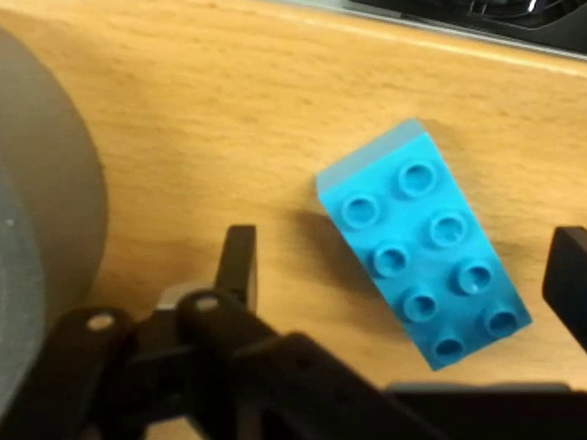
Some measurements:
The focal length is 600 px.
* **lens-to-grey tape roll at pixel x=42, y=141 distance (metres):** 0.15
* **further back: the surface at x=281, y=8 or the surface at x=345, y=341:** surface at x=345, y=341
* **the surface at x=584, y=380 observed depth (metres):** 0.20
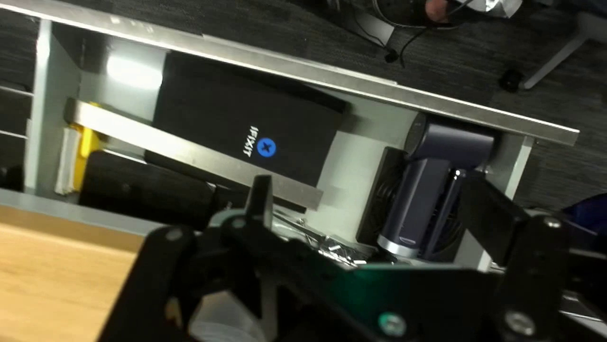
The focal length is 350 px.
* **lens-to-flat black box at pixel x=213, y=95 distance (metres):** 0.40
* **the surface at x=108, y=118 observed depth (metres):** 0.41
